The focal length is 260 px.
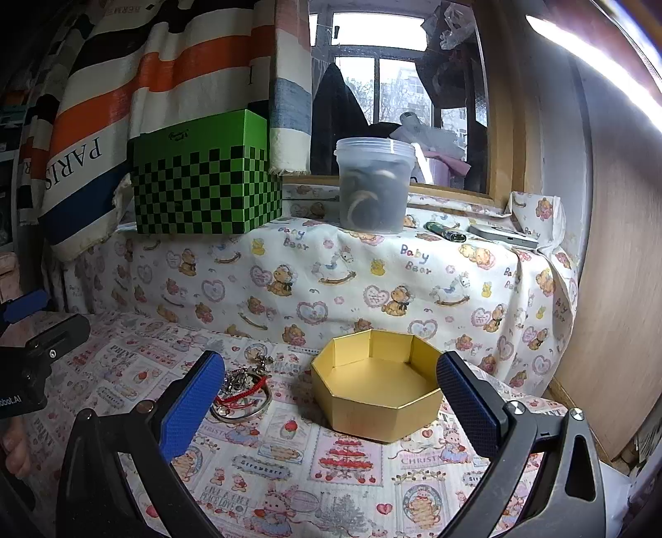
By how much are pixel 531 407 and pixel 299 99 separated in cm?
47.0

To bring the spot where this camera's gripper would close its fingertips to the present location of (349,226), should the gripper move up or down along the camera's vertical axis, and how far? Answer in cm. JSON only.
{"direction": "up", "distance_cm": 9.6}

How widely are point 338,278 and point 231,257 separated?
0.129m

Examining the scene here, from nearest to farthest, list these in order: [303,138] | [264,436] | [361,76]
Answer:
[264,436], [303,138], [361,76]

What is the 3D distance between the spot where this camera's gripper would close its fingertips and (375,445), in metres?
0.113

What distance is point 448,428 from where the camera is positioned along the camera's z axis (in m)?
0.179

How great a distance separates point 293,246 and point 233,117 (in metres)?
0.155

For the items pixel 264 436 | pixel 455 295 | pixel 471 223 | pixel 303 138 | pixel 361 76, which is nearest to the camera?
pixel 264 436

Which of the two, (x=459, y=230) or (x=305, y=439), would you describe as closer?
(x=305, y=439)

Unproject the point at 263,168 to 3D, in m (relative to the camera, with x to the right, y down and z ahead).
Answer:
(-0.080, -0.130, 0.271)

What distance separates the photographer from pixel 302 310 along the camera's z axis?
0.961ft

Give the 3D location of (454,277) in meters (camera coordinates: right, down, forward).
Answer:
(0.132, -0.002, 0.250)

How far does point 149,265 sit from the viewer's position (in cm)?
30.4

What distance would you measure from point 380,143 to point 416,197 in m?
0.132

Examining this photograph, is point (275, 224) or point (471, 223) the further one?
point (471, 223)

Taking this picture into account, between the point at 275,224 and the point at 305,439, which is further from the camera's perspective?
the point at 275,224

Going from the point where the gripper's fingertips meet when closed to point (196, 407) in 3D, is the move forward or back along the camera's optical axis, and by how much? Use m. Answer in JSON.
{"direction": "back", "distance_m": 0.055}

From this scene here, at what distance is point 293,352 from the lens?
0.961 ft

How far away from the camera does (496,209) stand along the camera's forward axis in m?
0.355

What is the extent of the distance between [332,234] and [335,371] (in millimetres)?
147

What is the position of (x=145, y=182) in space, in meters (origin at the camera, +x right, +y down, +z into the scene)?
(-0.232, -0.121, 0.238)

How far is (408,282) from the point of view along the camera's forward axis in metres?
0.266

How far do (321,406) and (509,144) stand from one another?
49.6cm

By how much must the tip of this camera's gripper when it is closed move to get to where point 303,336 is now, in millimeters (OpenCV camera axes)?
(-35, 34, 177)

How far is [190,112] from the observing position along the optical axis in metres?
0.298

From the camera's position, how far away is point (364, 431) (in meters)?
0.175

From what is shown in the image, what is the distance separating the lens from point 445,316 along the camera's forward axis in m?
0.274
